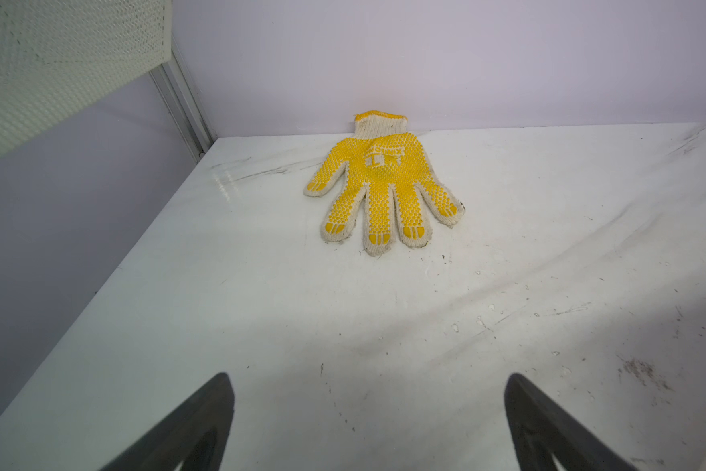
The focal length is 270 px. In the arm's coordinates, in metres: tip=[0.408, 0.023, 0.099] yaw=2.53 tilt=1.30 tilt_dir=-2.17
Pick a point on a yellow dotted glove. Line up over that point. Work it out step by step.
Yellow dotted glove: pixel (385, 182)
Going straight down, the gripper lands at: (382, 446)
Gap right in the image ≈ 0.011 m
Gap up in the image ≈ 0.221 m
Image right, in the arm's axes = (cos(yaw), sin(yaw)) = (cos(2.53), sin(2.53)) = (-0.819, 0.574)
Image up, in the arm's axes = (-sin(yaw), cos(yaw)) = (-0.574, -0.819)
Move = gap right × image right + gap up × image up = 0.011 × (-0.819, 0.574) + 0.221 × (-0.574, -0.819) = (-0.136, -0.175) m
Goal = tip + move = (0.408, 0.023) + (-0.136, -0.175) = (0.272, -0.152) m
Distance to move = √((-0.136)² + (-0.175)²) = 0.222 m
Lined up to begin with (within 0.02 m)? 0.222 ≥ 0.02, so no
